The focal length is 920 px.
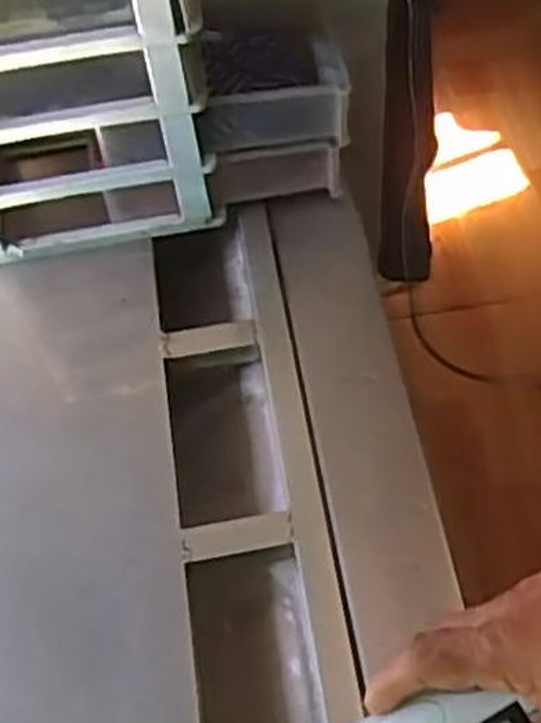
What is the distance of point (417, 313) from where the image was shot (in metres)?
1.549

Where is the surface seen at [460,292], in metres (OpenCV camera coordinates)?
(0.326, -0.117, 1.561)

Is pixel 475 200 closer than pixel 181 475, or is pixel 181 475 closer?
pixel 181 475

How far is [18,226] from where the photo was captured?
0.799 m

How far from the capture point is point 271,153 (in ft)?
2.566

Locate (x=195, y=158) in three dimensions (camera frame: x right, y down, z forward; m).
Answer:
(-0.061, -0.167, 0.767)

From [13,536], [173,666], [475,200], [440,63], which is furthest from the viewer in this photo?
[440,63]

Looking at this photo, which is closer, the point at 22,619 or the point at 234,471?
the point at 22,619

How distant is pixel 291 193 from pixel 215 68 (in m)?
0.130

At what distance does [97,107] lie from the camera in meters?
0.723

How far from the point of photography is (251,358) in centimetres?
74.7

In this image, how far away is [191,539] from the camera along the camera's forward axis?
2.155ft

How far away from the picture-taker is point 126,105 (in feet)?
2.381

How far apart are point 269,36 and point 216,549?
0.468 metres

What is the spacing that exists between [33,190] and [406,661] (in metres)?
0.535

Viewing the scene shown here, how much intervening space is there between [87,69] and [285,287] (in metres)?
0.229

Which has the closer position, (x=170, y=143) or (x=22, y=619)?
(x=22, y=619)

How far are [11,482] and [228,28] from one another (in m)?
0.432

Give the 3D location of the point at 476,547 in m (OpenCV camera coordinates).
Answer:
(0.313, 0.282, 1.373)

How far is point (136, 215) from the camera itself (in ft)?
2.642

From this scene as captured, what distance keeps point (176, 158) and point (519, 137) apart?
1.166 meters

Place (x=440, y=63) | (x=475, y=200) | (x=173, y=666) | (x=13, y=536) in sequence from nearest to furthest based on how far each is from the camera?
(x=173, y=666)
(x=13, y=536)
(x=475, y=200)
(x=440, y=63)

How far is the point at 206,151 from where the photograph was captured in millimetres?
765
